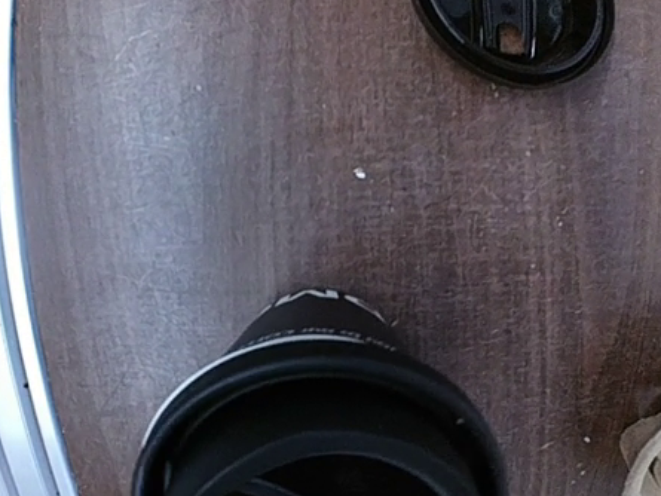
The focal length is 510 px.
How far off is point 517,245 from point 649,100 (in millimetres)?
101

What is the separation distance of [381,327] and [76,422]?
158mm

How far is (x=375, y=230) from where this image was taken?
20.9 centimetres

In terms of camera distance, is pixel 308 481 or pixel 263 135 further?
pixel 263 135

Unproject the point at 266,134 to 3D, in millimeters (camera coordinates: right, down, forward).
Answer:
(-26, -46, 201)

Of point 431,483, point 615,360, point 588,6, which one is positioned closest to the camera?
point 431,483

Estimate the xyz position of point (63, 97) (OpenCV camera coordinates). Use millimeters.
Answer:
(-117, -68, 195)

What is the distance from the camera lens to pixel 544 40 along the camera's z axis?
7.51 inches

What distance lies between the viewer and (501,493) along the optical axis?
0.103m

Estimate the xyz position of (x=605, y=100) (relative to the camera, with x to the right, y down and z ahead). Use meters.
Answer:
(0.127, -0.069, 0.203)

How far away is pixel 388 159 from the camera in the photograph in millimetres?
205

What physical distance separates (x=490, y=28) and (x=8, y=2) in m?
0.218

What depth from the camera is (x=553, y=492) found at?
9.22 inches

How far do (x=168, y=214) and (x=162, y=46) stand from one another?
0.072m

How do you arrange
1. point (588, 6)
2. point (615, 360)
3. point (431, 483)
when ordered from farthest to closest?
point (615, 360) → point (588, 6) → point (431, 483)

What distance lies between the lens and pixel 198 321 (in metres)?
0.212

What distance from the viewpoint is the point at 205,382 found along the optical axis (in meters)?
0.098

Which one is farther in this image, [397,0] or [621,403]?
[621,403]

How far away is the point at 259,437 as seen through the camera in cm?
8.8

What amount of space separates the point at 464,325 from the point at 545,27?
0.449ft

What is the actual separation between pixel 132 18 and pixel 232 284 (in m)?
0.124

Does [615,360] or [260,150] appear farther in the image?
[615,360]

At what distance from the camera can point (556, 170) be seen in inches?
8.16
